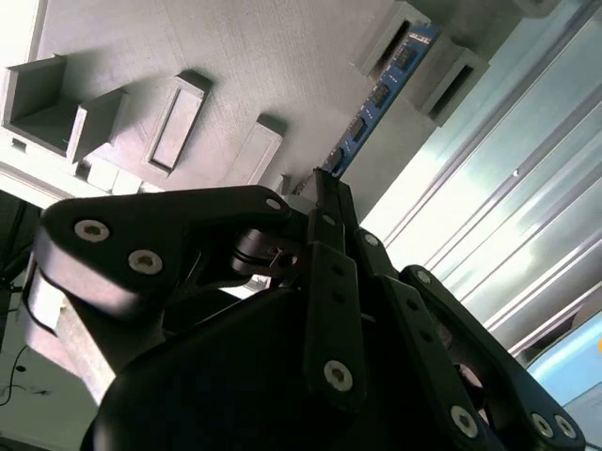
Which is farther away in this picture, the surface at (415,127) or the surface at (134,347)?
surface at (415,127)

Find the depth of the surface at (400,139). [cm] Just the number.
21

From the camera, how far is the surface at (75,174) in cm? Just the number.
24

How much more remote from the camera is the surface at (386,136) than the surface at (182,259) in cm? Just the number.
13

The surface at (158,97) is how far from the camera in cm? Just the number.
21

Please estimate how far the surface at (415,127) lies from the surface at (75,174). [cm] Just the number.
22

